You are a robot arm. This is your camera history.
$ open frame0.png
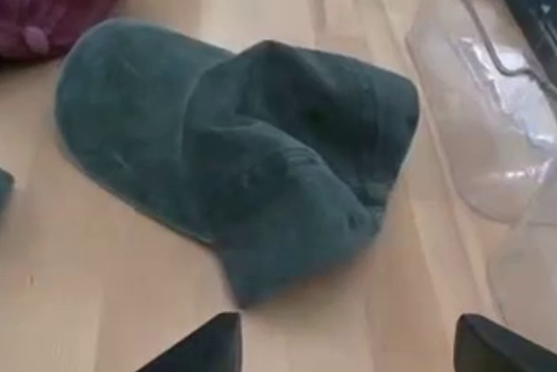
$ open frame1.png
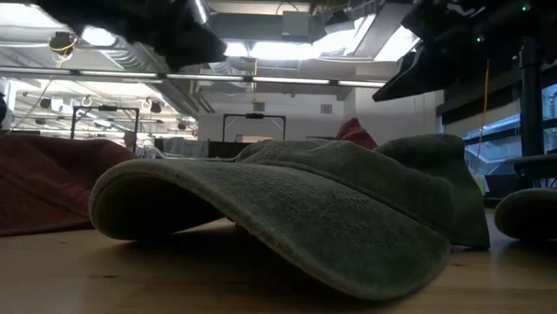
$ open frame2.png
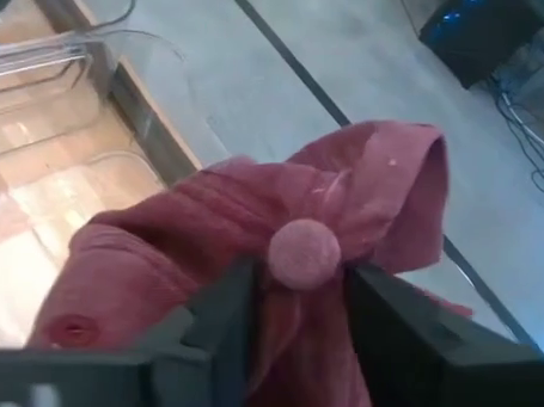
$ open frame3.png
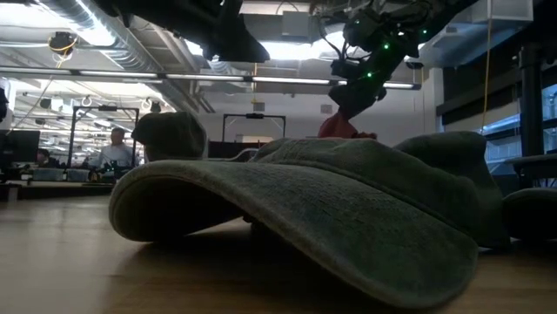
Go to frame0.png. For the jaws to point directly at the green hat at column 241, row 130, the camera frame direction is up.
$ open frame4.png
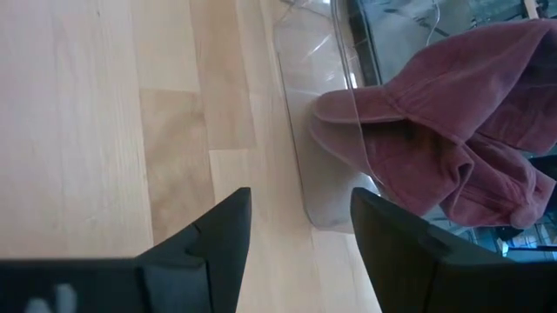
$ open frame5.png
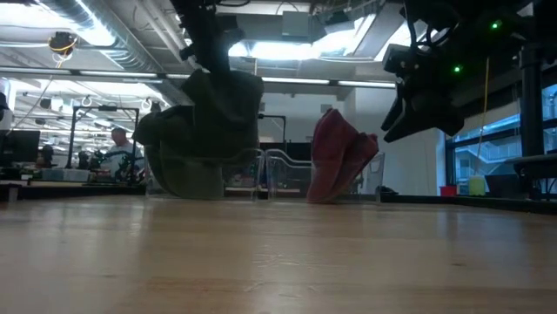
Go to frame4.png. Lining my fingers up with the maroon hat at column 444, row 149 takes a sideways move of 0.09 meters right.
